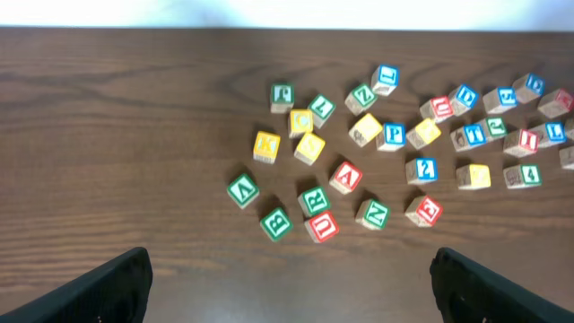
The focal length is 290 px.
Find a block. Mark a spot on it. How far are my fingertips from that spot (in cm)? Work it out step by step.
Where the fingertips would meet: pixel (286, 265), depth: about 9.5 cm
Block: pixel (242, 188), depth: about 36.1 cm
Forward = object depth - fingertip depth = 36.1 - 9.5 = 26.6 cm
Right of the fingertips: about -5.7 cm
Down from the fingertips: about 0.0 cm
Distance = sqrt(forward^2 + right^2 + down^2) = sqrt(26.6^2 + (-5.7)^2 + 0.0^2) = 27.2 cm
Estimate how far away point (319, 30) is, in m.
0.471
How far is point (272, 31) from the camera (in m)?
0.459
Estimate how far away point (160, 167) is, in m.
0.384
